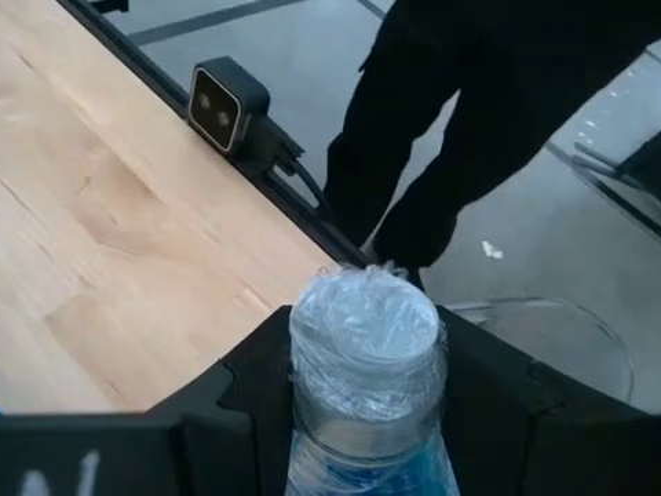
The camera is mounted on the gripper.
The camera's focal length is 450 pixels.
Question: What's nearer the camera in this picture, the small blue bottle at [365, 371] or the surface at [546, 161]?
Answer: The small blue bottle at [365, 371].

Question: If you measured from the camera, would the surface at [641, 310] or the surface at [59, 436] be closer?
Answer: The surface at [59, 436].

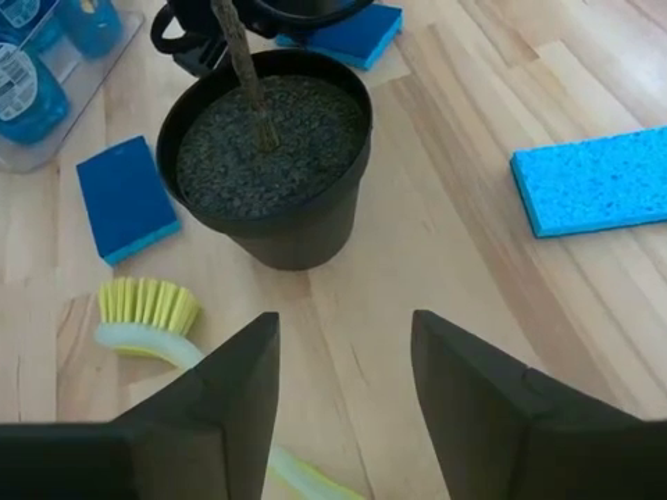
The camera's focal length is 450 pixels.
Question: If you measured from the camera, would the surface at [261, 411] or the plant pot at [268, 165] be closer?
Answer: The surface at [261, 411].

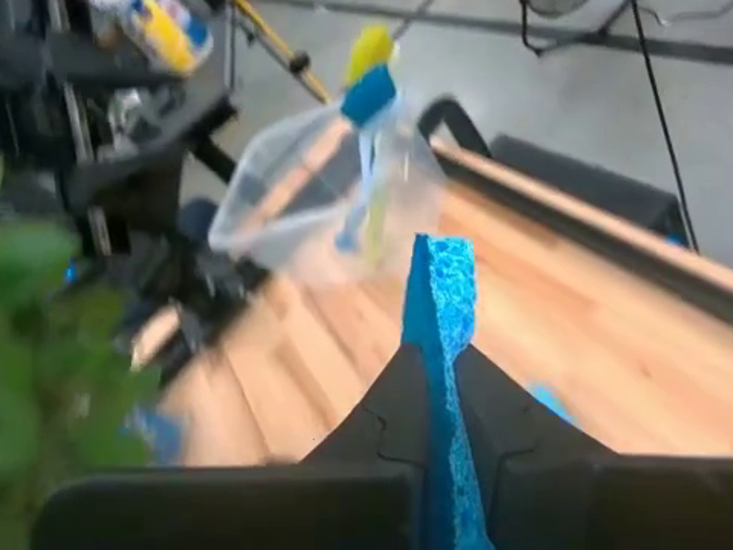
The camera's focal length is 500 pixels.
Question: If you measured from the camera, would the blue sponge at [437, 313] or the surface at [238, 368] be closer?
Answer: The blue sponge at [437, 313].

